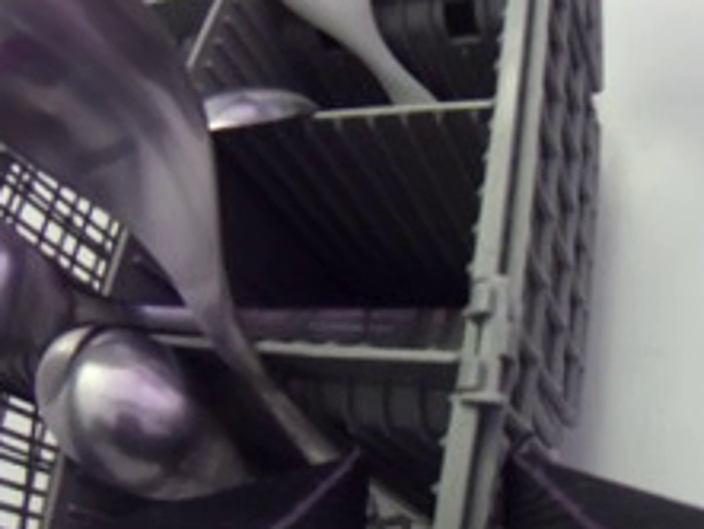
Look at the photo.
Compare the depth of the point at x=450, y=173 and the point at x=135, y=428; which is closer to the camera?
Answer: Of the point at x=450, y=173 and the point at x=135, y=428, the one in front from the camera's view is the point at x=135, y=428.
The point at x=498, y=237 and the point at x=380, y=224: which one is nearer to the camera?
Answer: The nearer to the camera, of the point at x=498, y=237 and the point at x=380, y=224, is the point at x=498, y=237.
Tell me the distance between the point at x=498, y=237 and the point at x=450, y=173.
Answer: Measured in 3D, the distance from the point at x=498, y=237 to the point at x=450, y=173 is 4.6 centimeters.
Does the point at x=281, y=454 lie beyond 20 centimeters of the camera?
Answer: no
